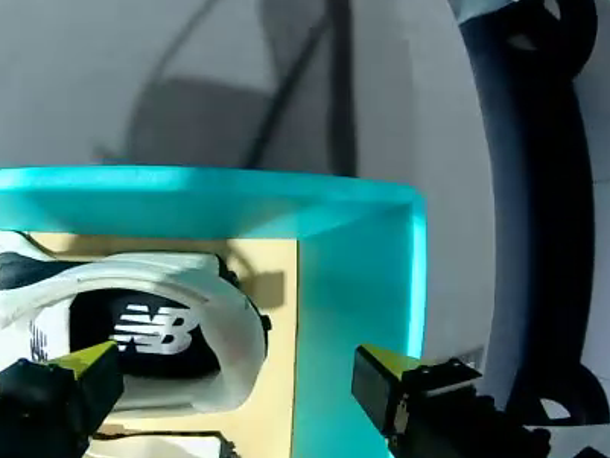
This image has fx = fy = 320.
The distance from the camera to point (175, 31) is 23.0 cm.
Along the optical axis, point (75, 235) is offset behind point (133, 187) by 9.6 cm.
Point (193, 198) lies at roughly 11.0 cm from the camera.
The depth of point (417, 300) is 13.4 cm.
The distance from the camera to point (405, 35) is 33.6 cm.
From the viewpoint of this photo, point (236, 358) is 12.5 cm away.
